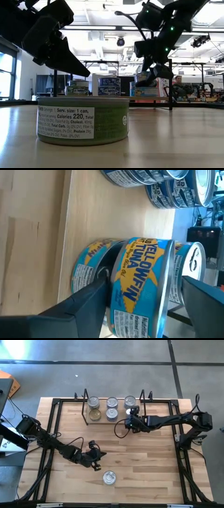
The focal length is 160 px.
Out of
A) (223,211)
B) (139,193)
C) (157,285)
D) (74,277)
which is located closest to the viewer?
(157,285)

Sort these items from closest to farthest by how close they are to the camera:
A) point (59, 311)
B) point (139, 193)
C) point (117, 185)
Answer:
point (59, 311) → point (117, 185) → point (139, 193)

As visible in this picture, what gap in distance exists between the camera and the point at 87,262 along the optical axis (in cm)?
13.9

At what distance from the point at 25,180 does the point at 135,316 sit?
0.154 meters

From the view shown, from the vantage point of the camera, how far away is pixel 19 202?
0.516 ft

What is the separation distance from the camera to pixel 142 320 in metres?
0.092

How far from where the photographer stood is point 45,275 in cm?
18.2

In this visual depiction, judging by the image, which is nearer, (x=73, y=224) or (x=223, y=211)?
(x=73, y=224)

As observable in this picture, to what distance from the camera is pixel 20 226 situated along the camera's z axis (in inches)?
6.30

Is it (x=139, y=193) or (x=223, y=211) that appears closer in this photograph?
(x=139, y=193)

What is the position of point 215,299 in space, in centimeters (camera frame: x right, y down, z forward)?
(4.6, 2.0, 6.5)

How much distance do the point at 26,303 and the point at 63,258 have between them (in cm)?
6.9

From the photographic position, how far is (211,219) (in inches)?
104.36

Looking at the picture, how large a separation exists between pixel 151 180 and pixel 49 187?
0.104 m

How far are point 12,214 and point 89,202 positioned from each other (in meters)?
0.069

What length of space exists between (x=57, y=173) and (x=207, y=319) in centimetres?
18.7

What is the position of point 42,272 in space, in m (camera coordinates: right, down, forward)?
(-0.072, 0.019, 0.179)

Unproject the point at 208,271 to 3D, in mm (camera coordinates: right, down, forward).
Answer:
(2260, 414, 3470)

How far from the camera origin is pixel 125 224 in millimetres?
192

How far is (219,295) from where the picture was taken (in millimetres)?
69

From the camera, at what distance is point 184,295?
9.5 centimetres

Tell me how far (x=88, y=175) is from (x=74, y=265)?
8.3cm

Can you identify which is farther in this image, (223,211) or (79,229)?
(223,211)
